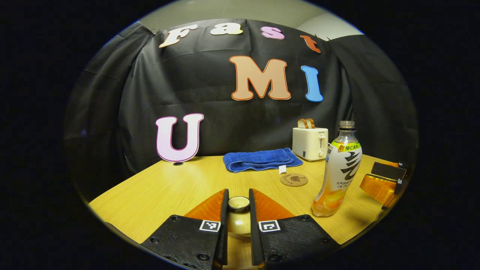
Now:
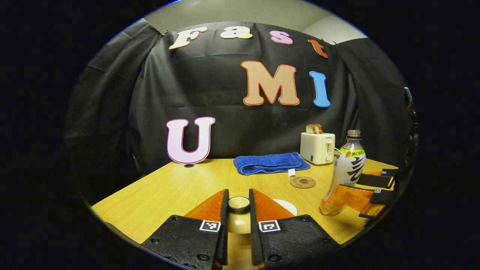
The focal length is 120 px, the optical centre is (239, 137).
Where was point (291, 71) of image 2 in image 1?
[281, 65]
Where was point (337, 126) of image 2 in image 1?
[331, 121]
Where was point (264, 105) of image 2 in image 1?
[254, 100]
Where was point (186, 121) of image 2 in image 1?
[174, 119]
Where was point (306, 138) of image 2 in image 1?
[298, 134]
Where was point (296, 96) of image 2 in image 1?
[287, 91]
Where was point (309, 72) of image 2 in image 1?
[301, 67]
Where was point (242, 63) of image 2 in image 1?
[230, 58]
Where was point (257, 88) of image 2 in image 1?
[245, 83]
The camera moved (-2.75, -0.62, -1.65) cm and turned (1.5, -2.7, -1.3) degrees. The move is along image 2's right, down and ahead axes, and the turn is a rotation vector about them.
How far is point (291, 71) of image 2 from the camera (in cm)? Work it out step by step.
In image 1: (281, 65)
Lens distortion: too large to triangulate
Estimated depth ~ 60.6 cm
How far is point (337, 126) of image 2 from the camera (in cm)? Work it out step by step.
In image 1: (331, 121)
Lens distortion: too large to triangulate
Estimated depth ~ 65.3 cm
